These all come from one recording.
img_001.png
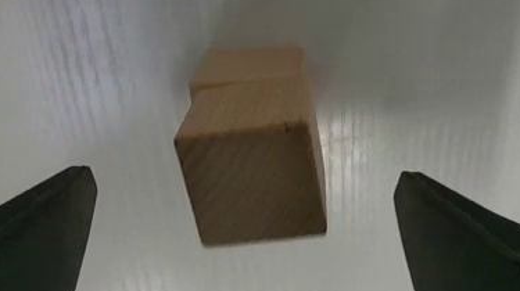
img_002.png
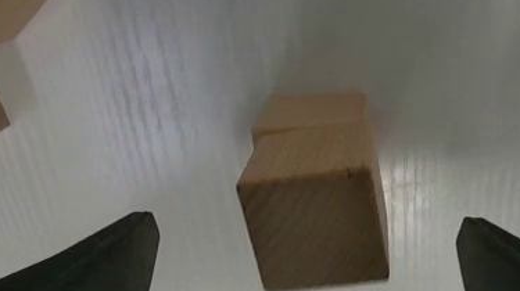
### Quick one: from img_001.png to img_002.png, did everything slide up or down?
down

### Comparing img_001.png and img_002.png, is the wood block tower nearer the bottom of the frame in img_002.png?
yes

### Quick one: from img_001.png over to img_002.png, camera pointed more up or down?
up

